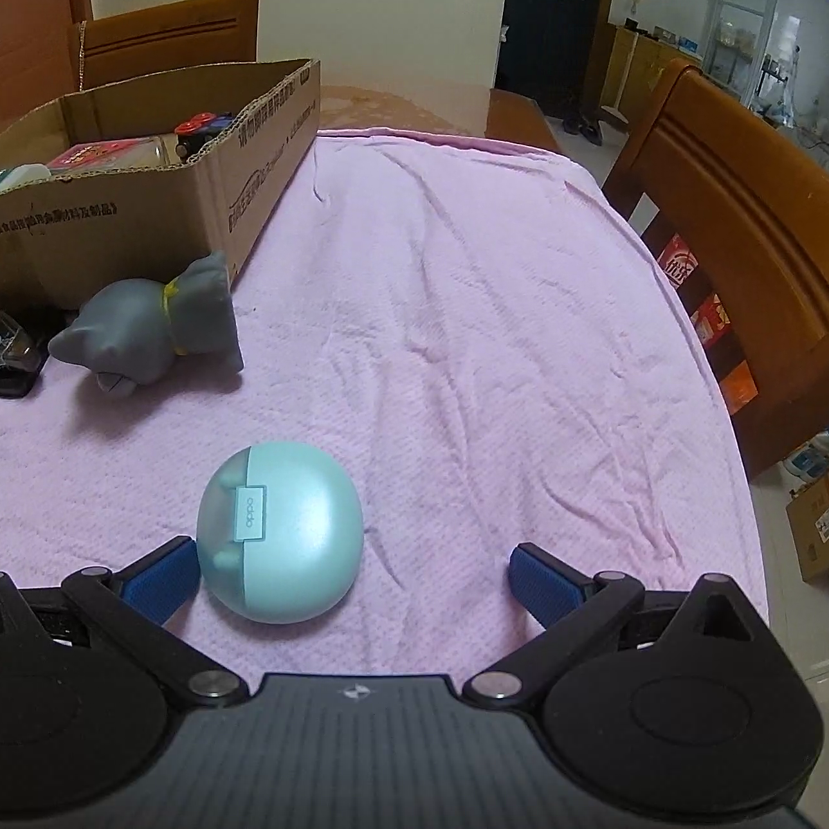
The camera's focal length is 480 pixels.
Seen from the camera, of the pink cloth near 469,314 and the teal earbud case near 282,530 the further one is the pink cloth.
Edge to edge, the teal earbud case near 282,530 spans 5.1 centimeters.
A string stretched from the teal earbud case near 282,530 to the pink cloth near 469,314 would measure 13.4 centimeters.
